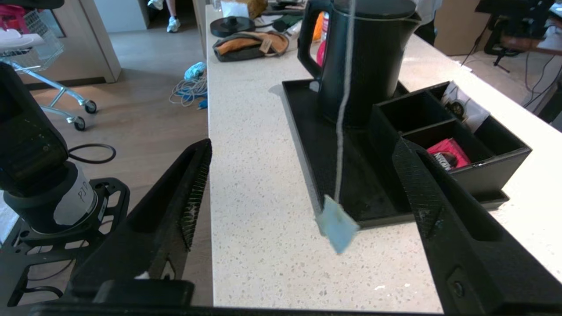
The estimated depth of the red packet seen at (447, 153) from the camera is 379 mm.
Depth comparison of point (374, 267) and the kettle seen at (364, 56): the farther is the kettle seen at (364, 56).
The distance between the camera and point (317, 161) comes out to 448 mm.
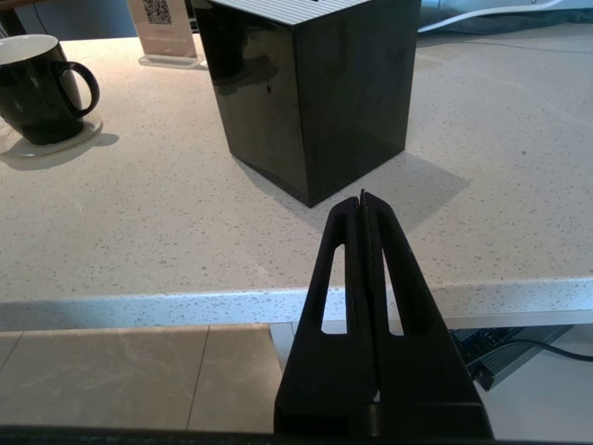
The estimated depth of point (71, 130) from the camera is 470 mm.
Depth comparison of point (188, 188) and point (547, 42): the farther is point (547, 42).
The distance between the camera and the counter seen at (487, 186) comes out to 337 mm.
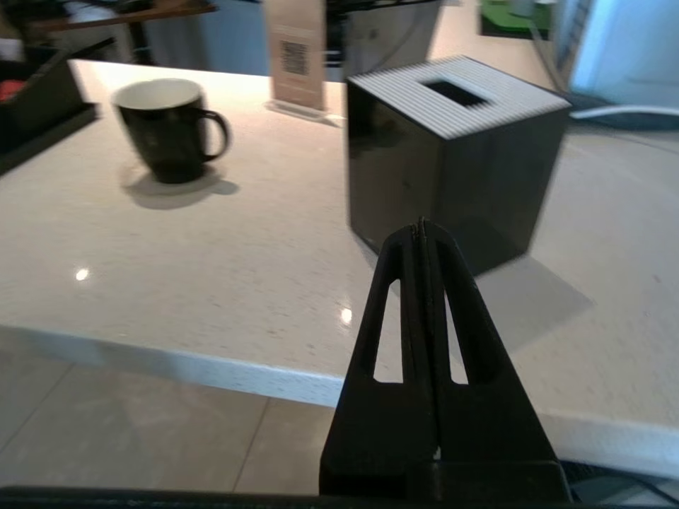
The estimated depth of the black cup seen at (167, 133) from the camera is 490 mm.
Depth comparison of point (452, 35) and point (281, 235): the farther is point (452, 35).
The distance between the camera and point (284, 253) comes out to 432 mm.
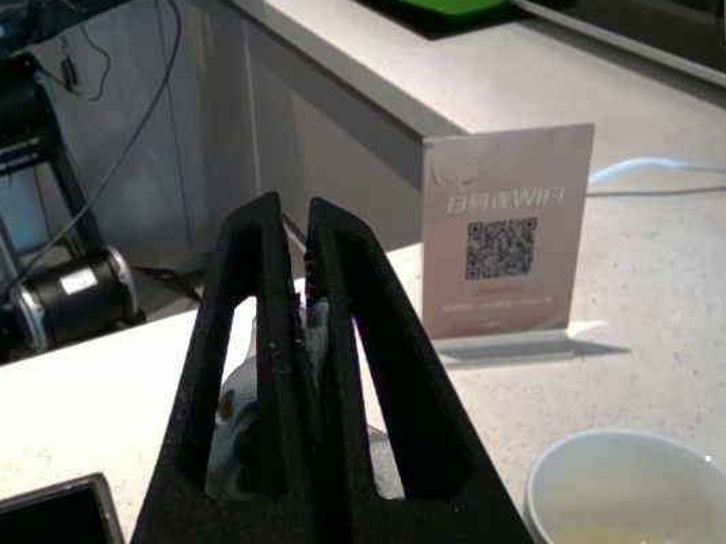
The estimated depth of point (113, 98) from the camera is 1642 mm.
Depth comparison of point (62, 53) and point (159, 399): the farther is point (62, 53).
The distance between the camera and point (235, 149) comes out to 1648 mm.
